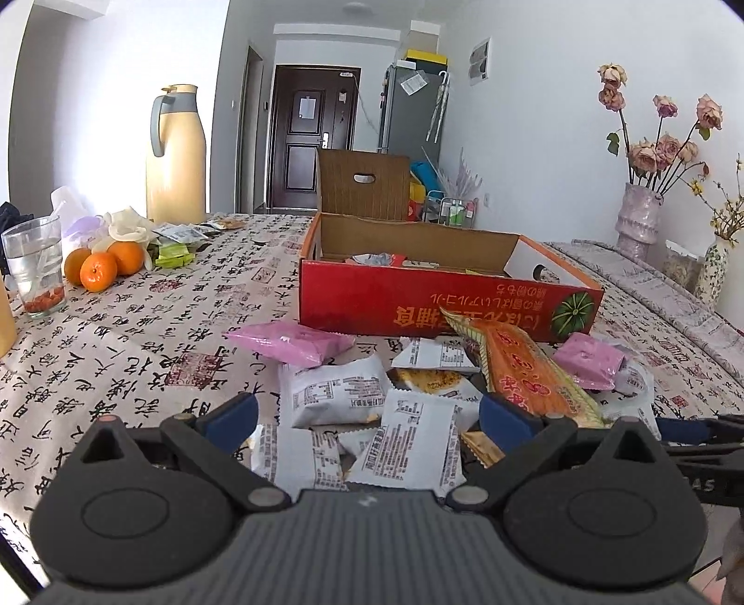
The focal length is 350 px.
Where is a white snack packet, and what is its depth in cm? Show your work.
Location: (347, 393)
Edges: (291, 398), (391, 386)
Apparent span = sqrt((391 - 291)^2 + (398 - 386)^2) = 101 px
Physical span: about 6.6 cm
Depth = focal length * physical span / apparent span = 350 * 6.6 / 101 = 22.9 cm
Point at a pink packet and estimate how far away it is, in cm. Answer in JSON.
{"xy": [593, 362], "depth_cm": 26.2}
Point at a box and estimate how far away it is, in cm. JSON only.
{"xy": [342, 297], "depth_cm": 30.6}
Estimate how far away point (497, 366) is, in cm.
22.0
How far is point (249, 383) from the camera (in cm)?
24.5
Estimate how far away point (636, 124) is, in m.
0.764
